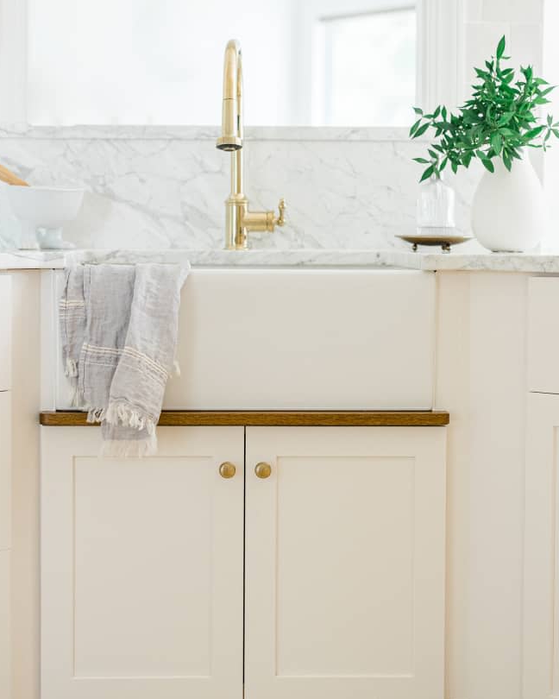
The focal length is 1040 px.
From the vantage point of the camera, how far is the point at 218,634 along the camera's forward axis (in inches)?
69.0

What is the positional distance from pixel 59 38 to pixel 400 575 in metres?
1.38

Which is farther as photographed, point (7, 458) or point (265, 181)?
point (265, 181)

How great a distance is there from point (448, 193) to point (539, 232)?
0.82ft

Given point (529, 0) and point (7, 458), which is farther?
point (529, 0)

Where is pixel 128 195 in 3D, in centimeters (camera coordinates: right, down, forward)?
(-33, -34, 231)

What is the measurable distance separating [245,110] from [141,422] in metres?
1.01

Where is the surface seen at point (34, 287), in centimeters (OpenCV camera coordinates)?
(-41, -10, 174)

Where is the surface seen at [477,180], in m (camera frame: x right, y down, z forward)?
(0.44, -0.37, 2.32)

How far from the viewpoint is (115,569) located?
1.74 metres

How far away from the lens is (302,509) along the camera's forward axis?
5.76 feet

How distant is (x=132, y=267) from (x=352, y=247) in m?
0.75

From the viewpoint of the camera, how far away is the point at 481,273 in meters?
1.77

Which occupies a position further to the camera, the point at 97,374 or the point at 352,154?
the point at 352,154

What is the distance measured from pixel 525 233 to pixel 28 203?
3.26 feet

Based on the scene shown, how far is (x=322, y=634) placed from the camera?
176 centimetres

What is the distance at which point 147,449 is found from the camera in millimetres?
1701

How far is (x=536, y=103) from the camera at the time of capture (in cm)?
202

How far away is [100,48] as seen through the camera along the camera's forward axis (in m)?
2.35

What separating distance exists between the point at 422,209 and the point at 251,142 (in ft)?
1.36

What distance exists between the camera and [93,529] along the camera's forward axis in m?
1.74
